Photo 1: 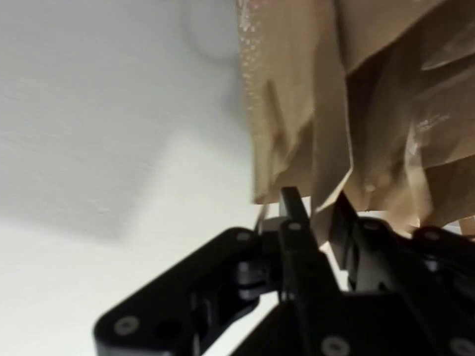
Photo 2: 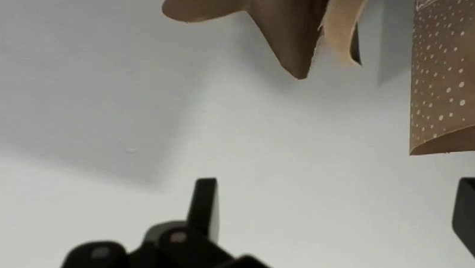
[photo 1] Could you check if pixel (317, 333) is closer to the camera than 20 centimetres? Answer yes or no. yes
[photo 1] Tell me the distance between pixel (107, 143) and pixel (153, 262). Roughly 16.6 centimetres.
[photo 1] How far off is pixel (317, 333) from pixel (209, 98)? I'd say 53.8 centimetres.
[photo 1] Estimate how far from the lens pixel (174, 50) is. I'd say 57.0 centimetres.
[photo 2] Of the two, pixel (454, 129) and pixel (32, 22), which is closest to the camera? Pixel (454, 129), it seems.
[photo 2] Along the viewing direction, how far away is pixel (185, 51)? Depth: 53.4 centimetres.
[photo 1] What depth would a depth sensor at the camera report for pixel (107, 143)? Depth: 47.8 centimetres.
